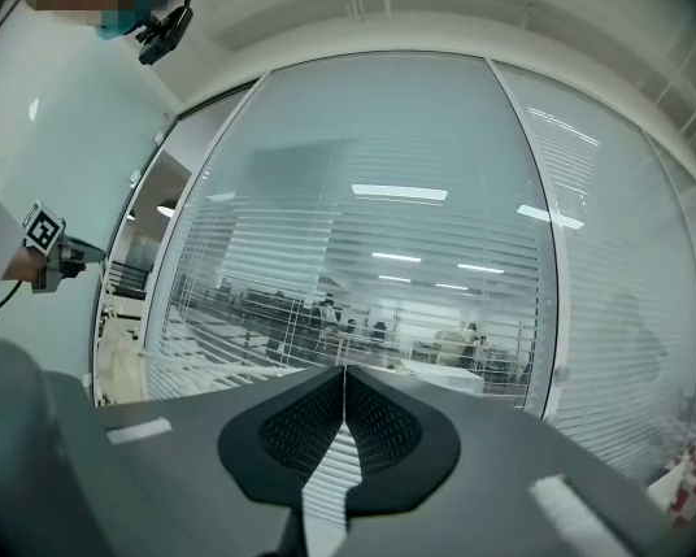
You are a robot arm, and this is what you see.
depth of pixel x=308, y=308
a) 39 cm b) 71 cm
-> a) 39 cm
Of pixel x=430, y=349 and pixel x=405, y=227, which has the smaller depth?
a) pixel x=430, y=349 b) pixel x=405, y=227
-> a) pixel x=430, y=349
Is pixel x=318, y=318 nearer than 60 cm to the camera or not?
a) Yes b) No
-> a) Yes
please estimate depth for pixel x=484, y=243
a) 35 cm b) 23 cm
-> a) 35 cm
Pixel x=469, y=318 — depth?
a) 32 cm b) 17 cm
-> a) 32 cm
